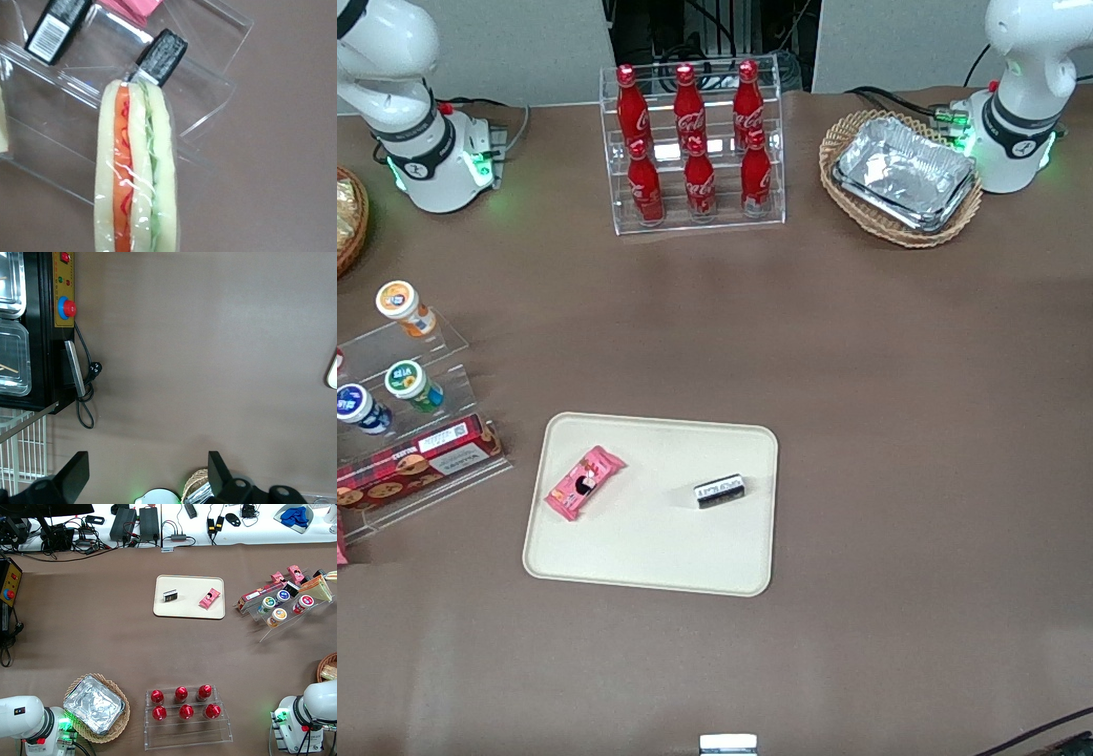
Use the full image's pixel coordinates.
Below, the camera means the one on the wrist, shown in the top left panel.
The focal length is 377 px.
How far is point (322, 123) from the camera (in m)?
0.473
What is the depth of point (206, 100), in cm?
45.8
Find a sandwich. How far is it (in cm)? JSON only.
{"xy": [135, 183], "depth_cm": 23.4}
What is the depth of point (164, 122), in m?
0.260
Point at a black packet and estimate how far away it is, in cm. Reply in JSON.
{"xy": [161, 58], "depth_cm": 30.5}
